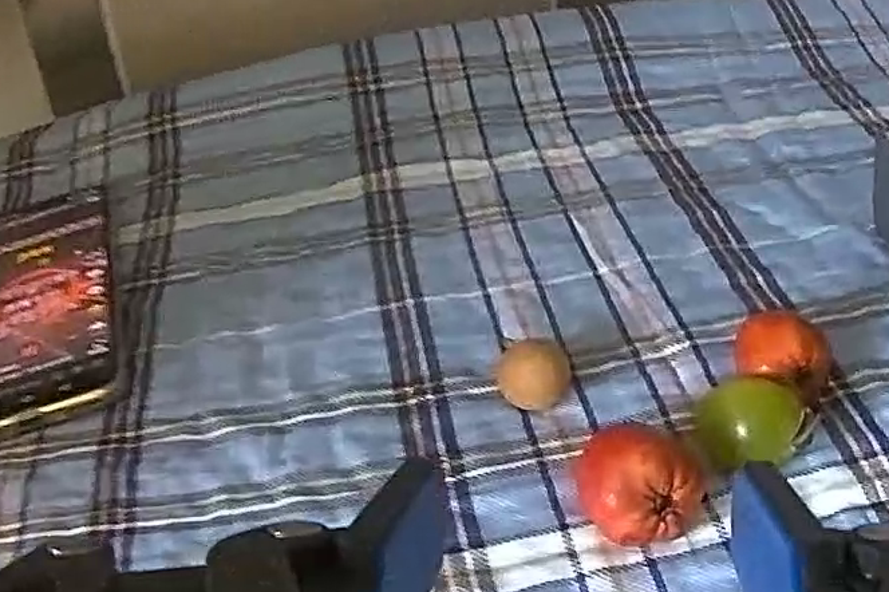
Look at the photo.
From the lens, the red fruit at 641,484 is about 26.5 cm away.
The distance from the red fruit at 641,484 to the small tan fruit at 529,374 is 6.7 cm.
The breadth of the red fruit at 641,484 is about 3.4 cm.
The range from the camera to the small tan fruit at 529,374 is 31.8 cm.
